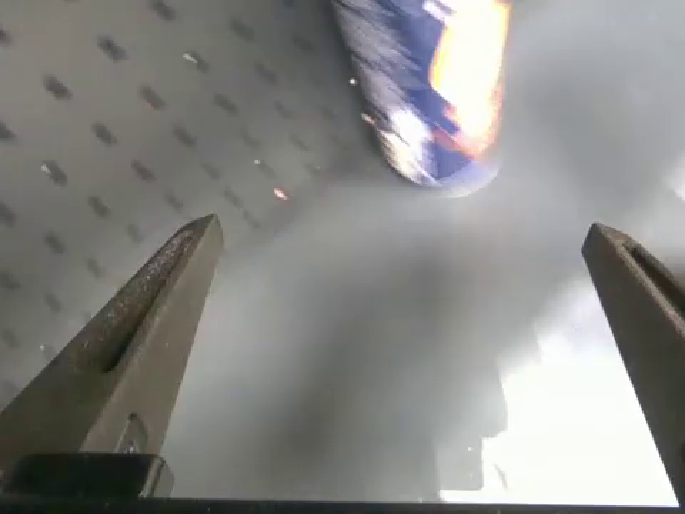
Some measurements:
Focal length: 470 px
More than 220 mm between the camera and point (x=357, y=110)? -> yep
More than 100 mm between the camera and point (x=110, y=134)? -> yep
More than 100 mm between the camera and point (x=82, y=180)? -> yep
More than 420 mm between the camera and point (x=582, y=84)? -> nope
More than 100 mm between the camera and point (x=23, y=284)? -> yep
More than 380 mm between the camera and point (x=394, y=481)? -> nope
